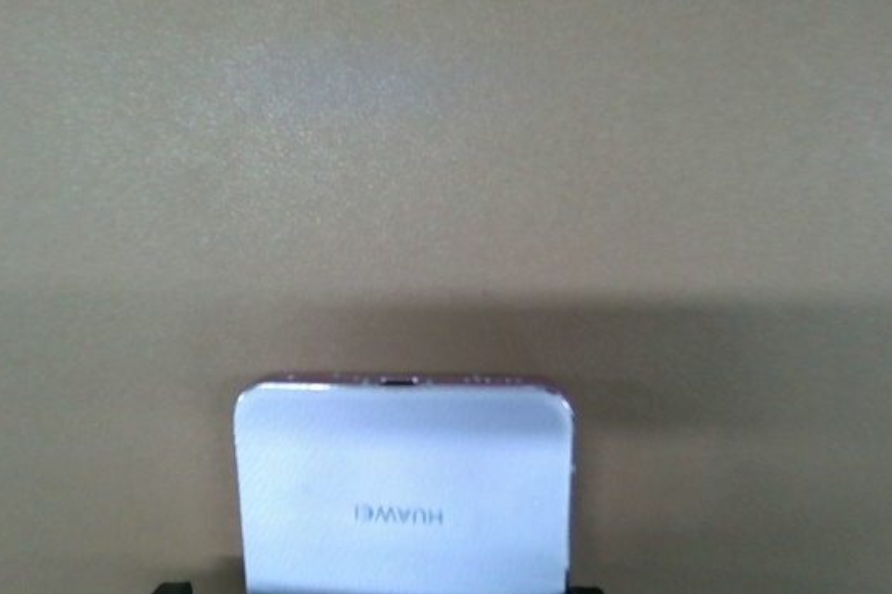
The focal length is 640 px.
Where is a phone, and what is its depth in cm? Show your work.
Pixel: (404, 553)
Edges: (244, 548), (568, 560)
Size in pixels = sqrt((568 - 244)**2 + (560 - 548)**2) = 324 px
True size ~ 7.1 cm
Distance = focal length * true size / size in pixels = 640 * 7.1 / 324 = 14.0 cm
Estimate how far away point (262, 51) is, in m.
0.137
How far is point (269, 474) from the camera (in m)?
0.137
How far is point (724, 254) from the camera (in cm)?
14.0
